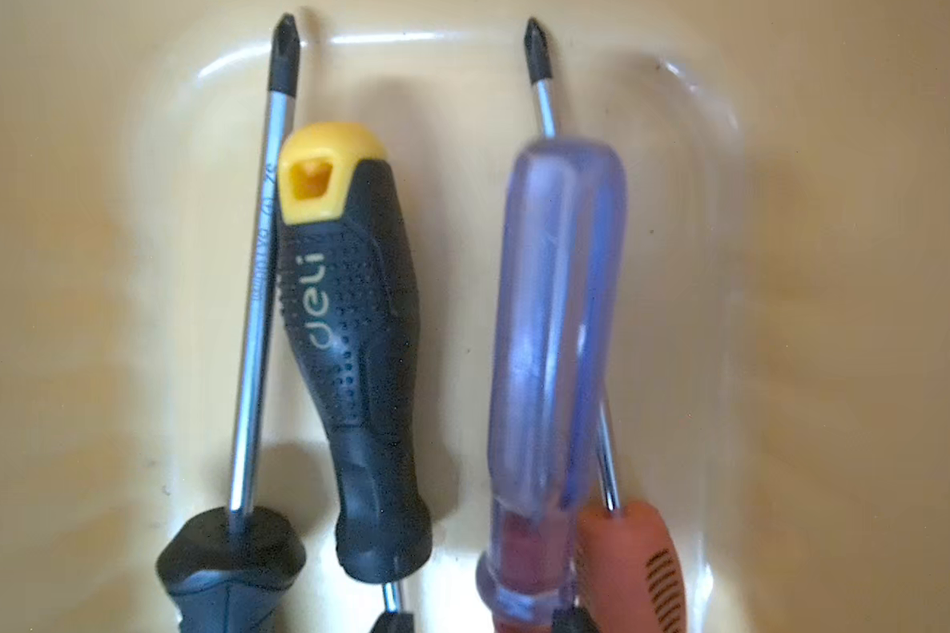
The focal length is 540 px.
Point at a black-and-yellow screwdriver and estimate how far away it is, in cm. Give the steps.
Location: (344, 250)
Opposite edges: (301, 371), (415, 362)
Size in the image = sqrt((415 - 301)^2 + (371 - 362)^2) = 114 px
Physical size: about 2.1 cm
Distance from the camera = focal length * physical size / size in the image = 540 * 2.1 / 114 = 9.9 cm
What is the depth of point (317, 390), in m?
0.10
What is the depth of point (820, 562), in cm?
10.1
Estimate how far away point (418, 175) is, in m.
0.12
